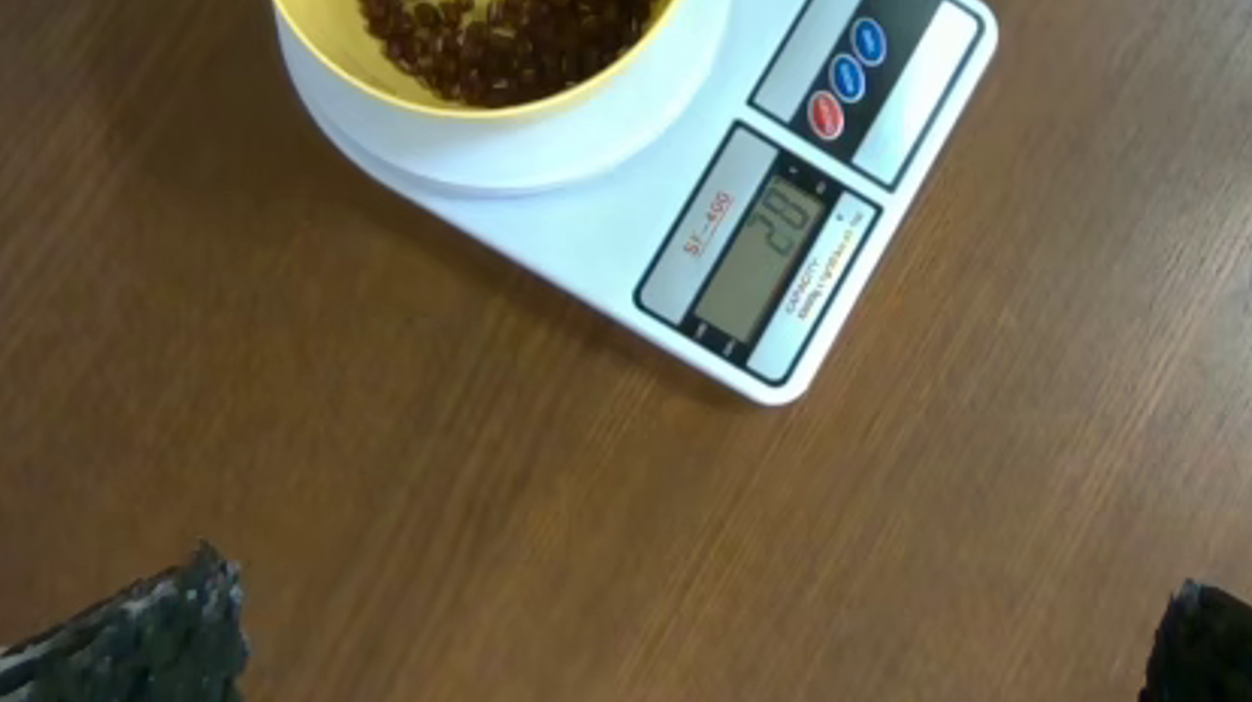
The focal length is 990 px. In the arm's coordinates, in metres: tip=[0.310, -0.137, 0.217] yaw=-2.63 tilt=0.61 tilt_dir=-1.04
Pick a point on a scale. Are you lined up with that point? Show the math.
Scale: at (799, 192)
Spot straight below the gripper: (717, 491)
Gap right in the picture ~ 0.025 m
Gap up in the picture ~ 0.095 m
Picture right, in the arm's axes = (cos(yaw), sin(yaw)) = (cos(-2.63), sin(-2.63)) = (-0.872, -0.490)
Picture up, in the arm's axes = (-sin(yaw), cos(yaw)) = (0.490, -0.872)
Move = gap right * picture right + gap up * picture up = 0.025 * (-0.872, -0.490) + 0.095 * (0.490, -0.872) = (0.025, -0.095) m
Target = tip + move = (0.310, -0.137) + (0.025, -0.095) = (0.335, -0.232) m
Length of the move = sqrt(0.025**2 + (-0.095)**2) = 0.098 m
Lined up (within 0.02 m)? 0.098 >= 0.02, so no
